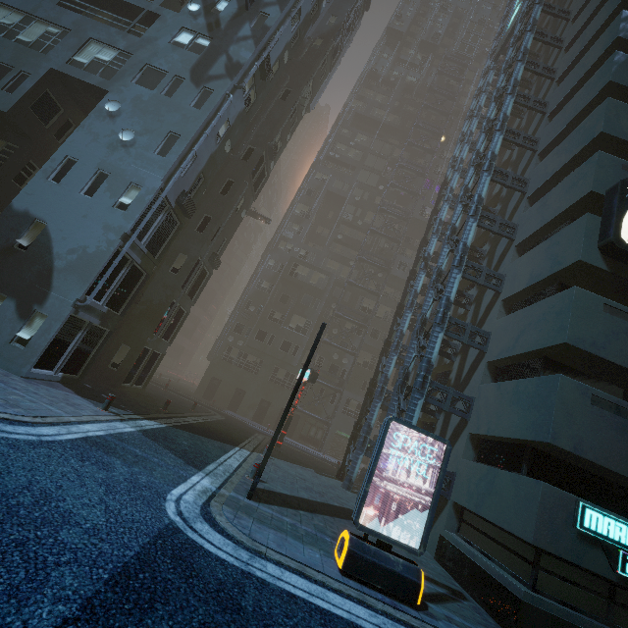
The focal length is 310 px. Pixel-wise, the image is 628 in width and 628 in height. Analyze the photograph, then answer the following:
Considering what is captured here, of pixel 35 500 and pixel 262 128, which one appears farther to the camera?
pixel 262 128

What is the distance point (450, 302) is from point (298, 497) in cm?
998

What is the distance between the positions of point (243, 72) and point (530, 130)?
17114 mm

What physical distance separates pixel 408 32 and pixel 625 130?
58.9 meters

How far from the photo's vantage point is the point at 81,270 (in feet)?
38.1

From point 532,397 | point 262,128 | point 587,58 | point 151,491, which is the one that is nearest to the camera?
point 151,491

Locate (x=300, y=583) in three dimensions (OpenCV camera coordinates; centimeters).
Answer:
(-23, 476, 555)

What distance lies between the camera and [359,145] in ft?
151

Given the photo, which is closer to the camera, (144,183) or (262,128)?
(144,183)

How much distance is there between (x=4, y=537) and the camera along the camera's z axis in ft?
12.0

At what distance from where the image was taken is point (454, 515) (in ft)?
37.3

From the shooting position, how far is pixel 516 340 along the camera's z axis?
11.7 metres

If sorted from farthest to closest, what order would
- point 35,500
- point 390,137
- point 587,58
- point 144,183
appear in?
point 390,137, point 587,58, point 144,183, point 35,500

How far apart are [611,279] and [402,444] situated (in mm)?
9063

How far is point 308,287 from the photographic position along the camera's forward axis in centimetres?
3719

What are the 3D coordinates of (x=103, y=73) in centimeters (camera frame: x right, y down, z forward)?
(-981, -1123, 1463)

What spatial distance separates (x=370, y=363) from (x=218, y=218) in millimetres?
25703

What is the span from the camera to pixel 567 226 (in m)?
11.6

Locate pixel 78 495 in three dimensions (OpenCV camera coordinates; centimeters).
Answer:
(-389, 300, 520)

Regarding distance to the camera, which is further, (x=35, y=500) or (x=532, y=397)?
(x=532, y=397)

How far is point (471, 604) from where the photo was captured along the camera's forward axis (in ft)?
26.6

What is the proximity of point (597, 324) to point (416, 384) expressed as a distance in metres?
6.04

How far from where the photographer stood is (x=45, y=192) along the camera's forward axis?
12.4 meters
